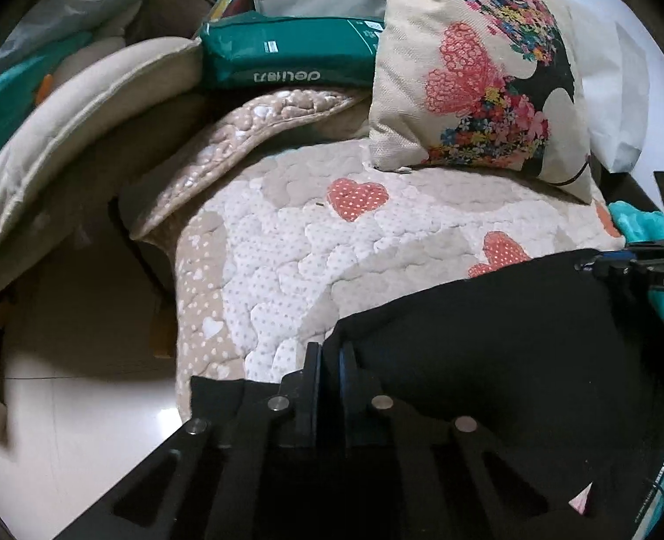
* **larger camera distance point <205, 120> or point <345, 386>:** Point <205, 120>
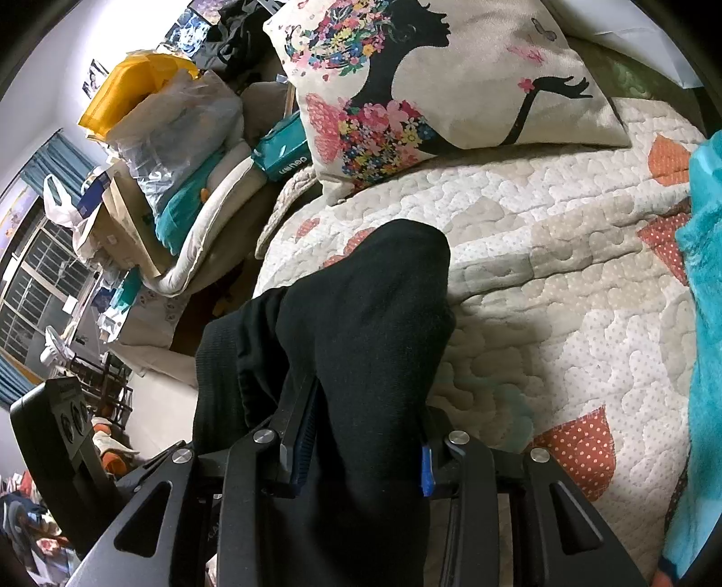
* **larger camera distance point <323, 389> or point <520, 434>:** Point <520, 434>
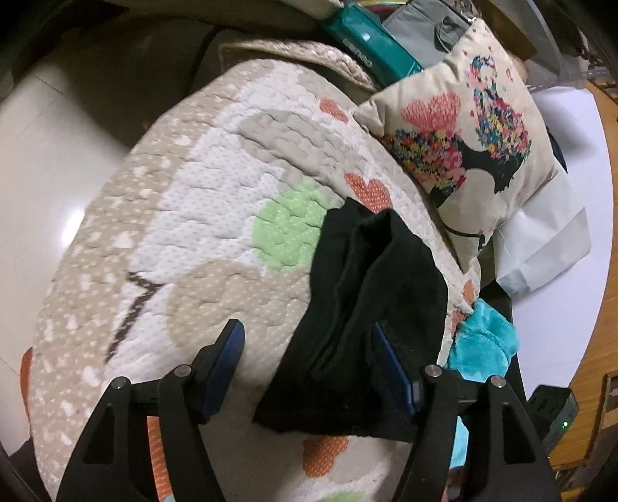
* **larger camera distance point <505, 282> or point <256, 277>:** Point <505, 282>
